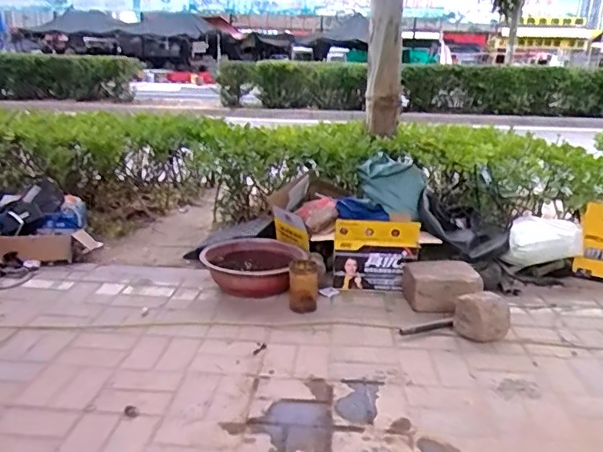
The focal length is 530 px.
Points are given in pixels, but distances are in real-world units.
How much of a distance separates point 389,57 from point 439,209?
0.80 meters

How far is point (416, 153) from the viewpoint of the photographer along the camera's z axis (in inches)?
99.39

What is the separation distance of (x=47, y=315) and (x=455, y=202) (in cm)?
158.6

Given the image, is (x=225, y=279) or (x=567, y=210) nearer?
(x=225, y=279)

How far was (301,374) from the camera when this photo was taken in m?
1.41

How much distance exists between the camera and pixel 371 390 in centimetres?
135.6

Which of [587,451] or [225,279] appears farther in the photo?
[225,279]

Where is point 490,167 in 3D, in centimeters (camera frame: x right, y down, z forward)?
(78.6, -24.3, 221.8)

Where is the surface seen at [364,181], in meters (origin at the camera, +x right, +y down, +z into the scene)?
(0.253, -0.177, 2.127)

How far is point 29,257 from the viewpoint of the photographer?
182.9cm

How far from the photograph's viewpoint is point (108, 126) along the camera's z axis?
2.29 metres

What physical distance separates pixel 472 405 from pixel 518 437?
135 mm

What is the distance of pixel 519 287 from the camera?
2.06 meters

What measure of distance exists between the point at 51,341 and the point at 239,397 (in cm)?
56.7

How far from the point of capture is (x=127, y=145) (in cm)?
255.3

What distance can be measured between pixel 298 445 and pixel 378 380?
336 millimetres

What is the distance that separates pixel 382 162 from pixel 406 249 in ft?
1.43

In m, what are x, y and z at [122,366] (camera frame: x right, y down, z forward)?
(-0.470, 0.370, 1.402)

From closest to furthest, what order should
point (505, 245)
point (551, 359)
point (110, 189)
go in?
1. point (551, 359)
2. point (505, 245)
3. point (110, 189)

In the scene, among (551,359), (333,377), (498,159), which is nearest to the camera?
(333,377)

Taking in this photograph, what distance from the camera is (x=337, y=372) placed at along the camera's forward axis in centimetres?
142.5

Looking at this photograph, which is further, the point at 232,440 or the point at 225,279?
the point at 225,279

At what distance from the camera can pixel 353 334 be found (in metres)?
1.63
